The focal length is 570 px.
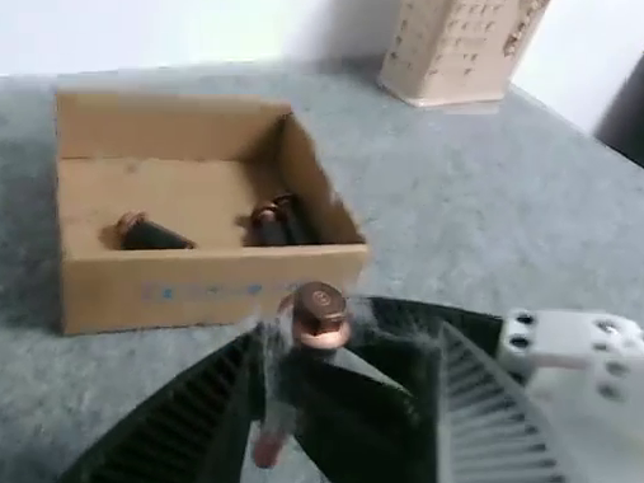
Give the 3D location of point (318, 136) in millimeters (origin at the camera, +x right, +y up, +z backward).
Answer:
(-3, 74, -407)

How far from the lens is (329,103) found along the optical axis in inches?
17.38

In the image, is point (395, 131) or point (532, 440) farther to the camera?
point (395, 131)

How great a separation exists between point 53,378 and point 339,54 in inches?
16.80

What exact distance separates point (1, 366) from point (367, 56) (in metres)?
0.392

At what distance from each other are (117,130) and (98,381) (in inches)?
6.67

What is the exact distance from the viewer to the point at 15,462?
0.212m

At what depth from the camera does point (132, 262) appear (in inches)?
9.60

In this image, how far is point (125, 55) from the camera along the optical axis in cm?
45.8

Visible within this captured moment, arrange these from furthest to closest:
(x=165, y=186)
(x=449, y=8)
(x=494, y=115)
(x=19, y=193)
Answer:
1. (x=449, y=8)
2. (x=494, y=115)
3. (x=165, y=186)
4. (x=19, y=193)

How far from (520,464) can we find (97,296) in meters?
0.208

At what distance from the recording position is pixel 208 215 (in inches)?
12.70

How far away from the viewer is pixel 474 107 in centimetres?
49.2

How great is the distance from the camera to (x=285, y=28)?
0.544m

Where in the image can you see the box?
(211,289)

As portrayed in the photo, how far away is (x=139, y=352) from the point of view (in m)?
0.256

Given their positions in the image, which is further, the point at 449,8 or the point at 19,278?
the point at 449,8

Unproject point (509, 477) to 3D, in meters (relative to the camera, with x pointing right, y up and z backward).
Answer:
(0.026, -0.033, -0.080)
